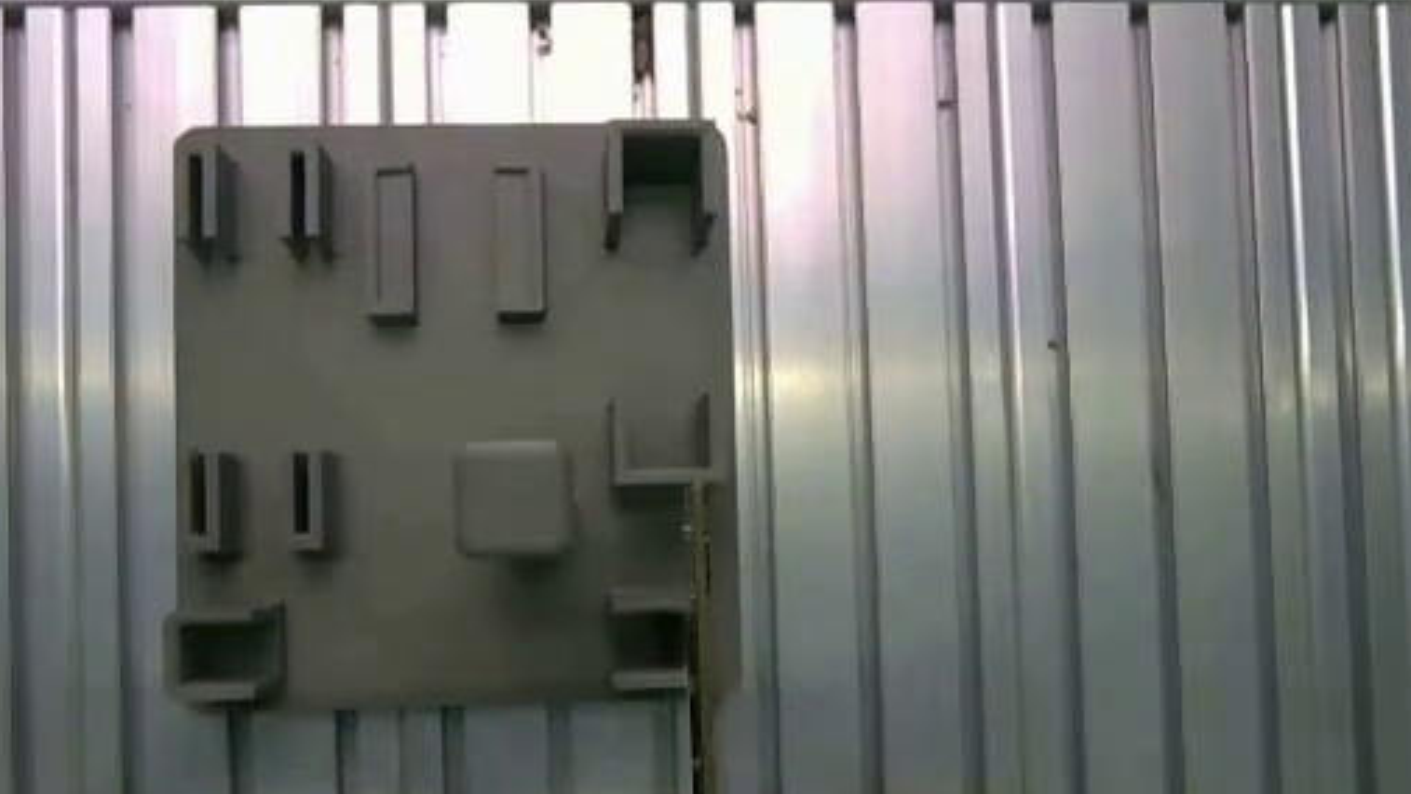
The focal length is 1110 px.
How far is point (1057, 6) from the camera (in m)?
0.43
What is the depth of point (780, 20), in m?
0.43
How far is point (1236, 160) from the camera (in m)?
0.44
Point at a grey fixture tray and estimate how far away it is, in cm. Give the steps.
Position in the image: (456, 334)
Edges: (444, 126), (452, 699)
Span in the image = sqrt((452 - 444)^2 + (699 - 126)^2) = 573 px
Physical span ≈ 21.4 cm
Depth = focal length * physical span / span in the image = 1110 * 21.4 / 573 = 41.5 cm
